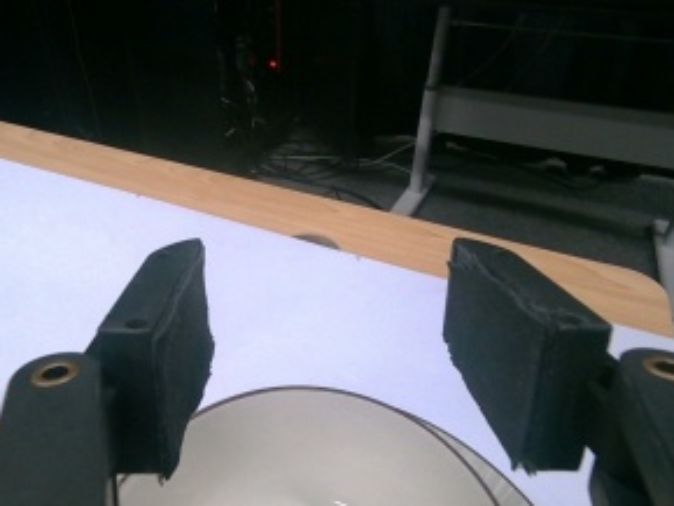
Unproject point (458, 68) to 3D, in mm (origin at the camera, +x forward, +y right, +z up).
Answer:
(1645, 379, 585)

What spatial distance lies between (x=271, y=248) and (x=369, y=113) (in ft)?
5.082

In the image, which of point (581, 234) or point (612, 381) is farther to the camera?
point (581, 234)

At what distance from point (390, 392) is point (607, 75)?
158.2 cm

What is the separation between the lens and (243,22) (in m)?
1.730

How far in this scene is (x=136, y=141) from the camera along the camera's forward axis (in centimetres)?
154.0

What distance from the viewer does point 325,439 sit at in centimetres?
17.6

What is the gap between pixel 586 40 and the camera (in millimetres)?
1512

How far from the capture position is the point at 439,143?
1980mm

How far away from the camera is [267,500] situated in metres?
0.168

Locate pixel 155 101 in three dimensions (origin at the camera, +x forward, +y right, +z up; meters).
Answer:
(1.493, -0.557, 0.465)

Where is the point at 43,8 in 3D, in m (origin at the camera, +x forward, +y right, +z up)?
(1.227, -0.764, 0.639)

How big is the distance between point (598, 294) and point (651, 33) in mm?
1404

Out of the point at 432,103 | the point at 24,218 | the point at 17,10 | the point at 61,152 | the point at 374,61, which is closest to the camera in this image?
the point at 24,218

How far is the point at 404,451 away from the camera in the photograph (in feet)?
0.566

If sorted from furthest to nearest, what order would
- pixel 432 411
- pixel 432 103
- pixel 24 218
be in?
pixel 432 103 > pixel 24 218 > pixel 432 411

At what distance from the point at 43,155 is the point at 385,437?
501 millimetres

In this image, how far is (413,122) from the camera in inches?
73.87

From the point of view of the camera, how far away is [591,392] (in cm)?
7.3

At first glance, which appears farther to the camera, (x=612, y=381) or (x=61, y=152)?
(x=61, y=152)

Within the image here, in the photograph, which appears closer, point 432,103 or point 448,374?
point 448,374

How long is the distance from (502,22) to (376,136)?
567 mm

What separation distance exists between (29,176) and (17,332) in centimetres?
21.6
